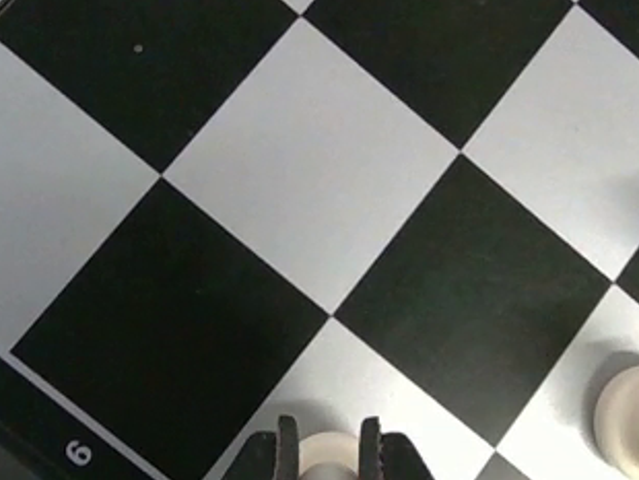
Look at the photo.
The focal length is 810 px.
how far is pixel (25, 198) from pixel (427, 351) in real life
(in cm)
That's roughly 6.1cm.
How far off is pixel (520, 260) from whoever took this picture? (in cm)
Roughly 12.2cm.
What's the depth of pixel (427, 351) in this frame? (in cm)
11.9cm, roughly.
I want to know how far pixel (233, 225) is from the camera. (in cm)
About 11.6cm from the camera.
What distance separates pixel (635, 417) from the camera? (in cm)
Around 11.7cm.
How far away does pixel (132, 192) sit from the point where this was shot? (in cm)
About 11.4cm from the camera.
